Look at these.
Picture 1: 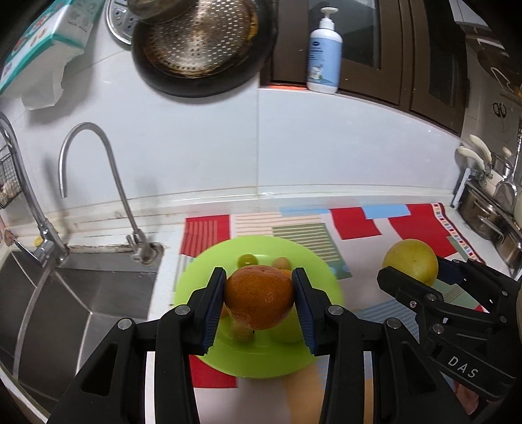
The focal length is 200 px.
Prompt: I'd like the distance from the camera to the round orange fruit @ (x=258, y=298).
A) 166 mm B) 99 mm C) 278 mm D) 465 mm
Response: B

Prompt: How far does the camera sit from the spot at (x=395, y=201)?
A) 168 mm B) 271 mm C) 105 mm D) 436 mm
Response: D

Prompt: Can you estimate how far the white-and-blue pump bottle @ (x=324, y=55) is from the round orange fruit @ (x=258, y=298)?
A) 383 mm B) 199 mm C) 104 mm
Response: A

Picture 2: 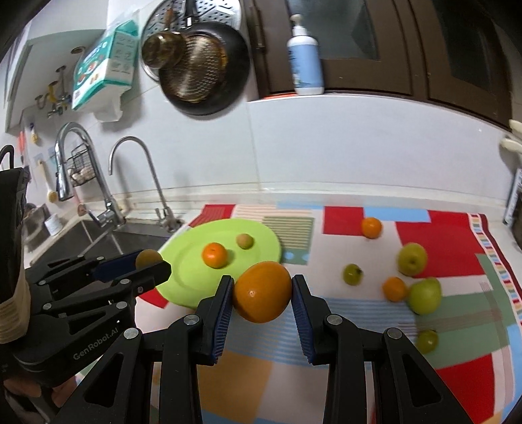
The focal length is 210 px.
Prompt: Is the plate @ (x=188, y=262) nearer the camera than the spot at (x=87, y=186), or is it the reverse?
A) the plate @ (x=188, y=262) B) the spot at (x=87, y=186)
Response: A

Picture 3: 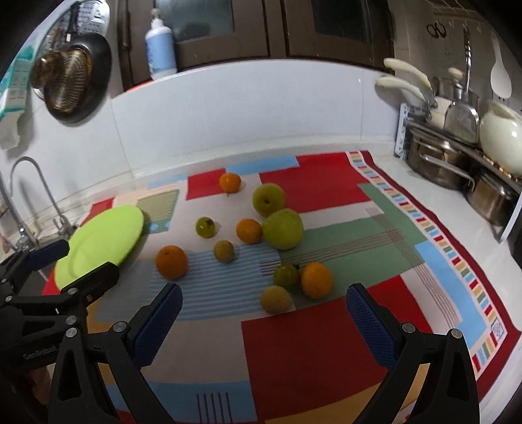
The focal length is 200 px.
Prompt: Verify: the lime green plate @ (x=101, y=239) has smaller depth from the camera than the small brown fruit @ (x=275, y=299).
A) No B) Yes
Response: A

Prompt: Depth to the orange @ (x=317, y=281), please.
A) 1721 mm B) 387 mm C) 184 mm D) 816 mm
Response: C

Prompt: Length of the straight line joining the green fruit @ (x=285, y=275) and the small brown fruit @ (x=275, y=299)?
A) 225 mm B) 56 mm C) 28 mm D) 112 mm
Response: C

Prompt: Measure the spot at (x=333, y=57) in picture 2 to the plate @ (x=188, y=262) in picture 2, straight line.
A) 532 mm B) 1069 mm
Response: A

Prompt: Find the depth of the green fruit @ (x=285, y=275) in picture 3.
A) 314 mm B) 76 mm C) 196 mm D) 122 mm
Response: C

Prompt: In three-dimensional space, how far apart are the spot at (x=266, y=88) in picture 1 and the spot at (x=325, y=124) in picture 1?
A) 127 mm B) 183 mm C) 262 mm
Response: A

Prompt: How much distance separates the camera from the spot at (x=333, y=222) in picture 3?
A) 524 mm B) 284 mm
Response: B

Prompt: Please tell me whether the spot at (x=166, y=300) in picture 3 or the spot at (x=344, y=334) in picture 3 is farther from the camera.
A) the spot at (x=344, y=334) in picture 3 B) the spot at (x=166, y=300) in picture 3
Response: A

